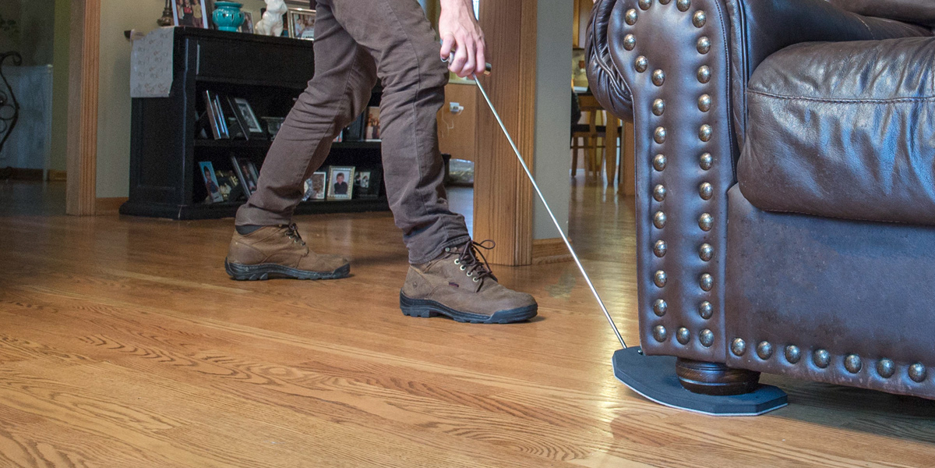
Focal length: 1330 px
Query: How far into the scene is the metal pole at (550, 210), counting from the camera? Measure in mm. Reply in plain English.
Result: The metal pole at (550, 210) has a depth from the camera of 2391mm.
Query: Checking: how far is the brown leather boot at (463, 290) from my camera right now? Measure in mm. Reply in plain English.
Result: Seen from the camera, the brown leather boot at (463, 290) lies at a depth of 2617mm.
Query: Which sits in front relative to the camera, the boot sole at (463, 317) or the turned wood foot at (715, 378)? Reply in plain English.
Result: Between the boot sole at (463, 317) and the turned wood foot at (715, 378), the one more in the foreground is the turned wood foot.
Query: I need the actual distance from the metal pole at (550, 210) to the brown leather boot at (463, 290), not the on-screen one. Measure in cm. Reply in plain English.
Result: Between the metal pole at (550, 210) and the brown leather boot at (463, 290), the distance is 31.5cm.
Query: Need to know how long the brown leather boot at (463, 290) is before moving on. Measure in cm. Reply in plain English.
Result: Lengthwise, the brown leather boot at (463, 290) comes in at around 26.6cm.
